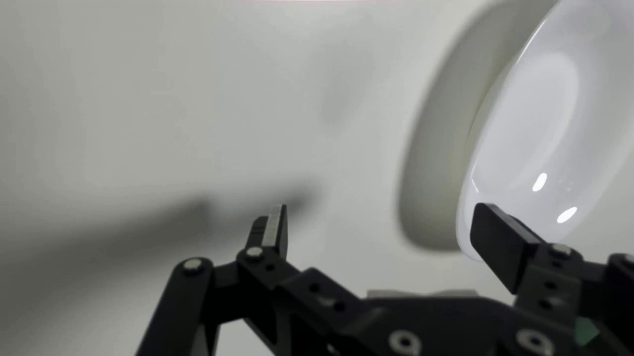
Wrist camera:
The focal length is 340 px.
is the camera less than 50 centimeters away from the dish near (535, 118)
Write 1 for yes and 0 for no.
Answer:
1
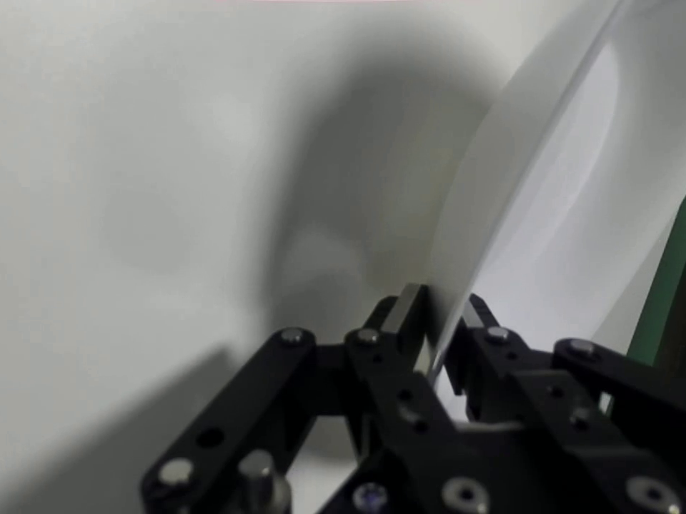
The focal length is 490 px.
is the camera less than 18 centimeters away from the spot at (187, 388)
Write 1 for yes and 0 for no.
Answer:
1
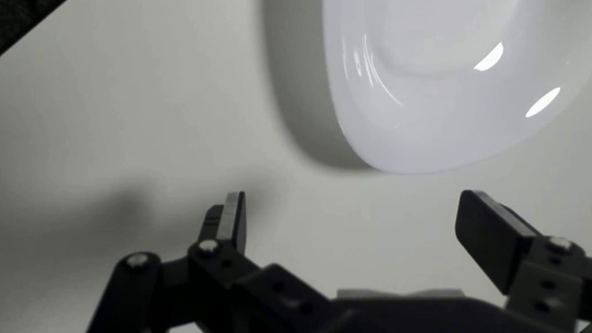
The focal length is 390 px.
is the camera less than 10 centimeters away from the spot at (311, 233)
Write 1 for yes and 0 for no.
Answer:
0
